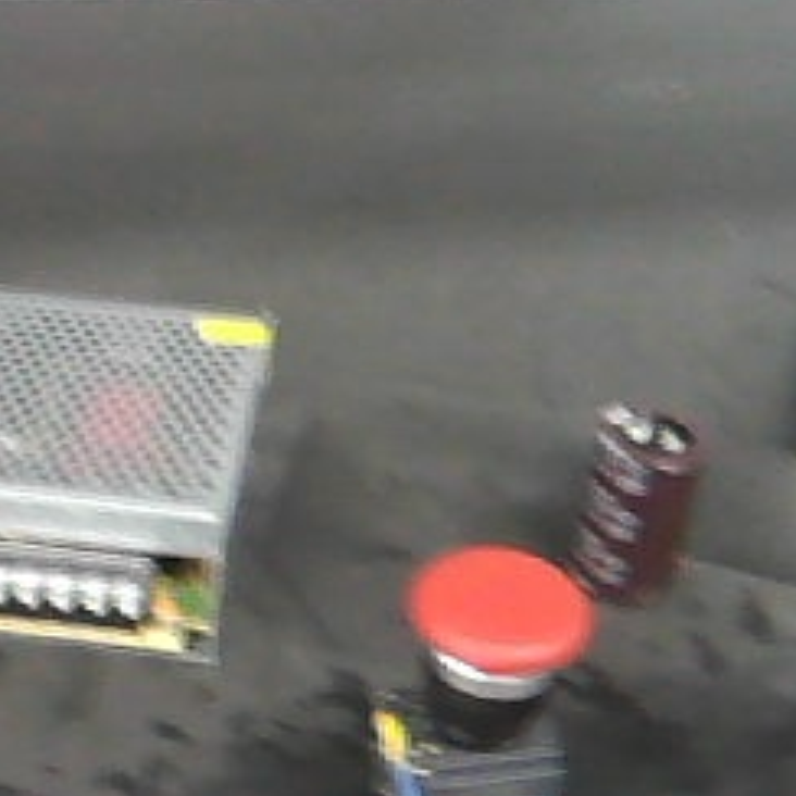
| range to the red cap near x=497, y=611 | 13.8 in. |
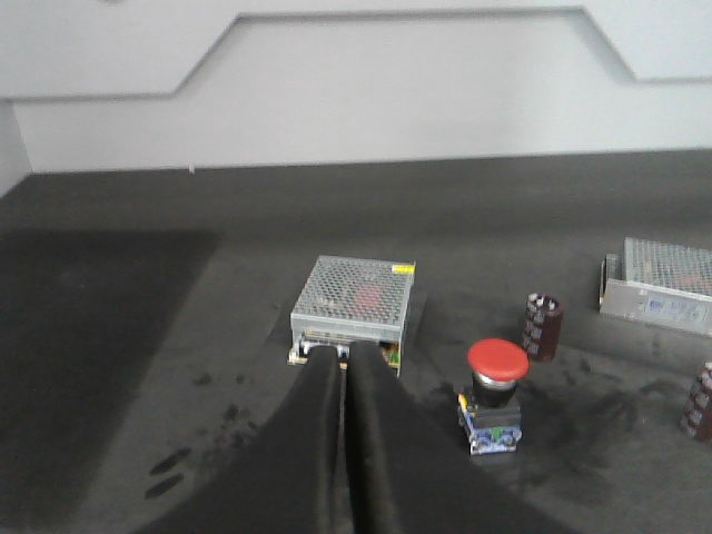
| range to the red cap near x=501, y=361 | 14.3 in. |
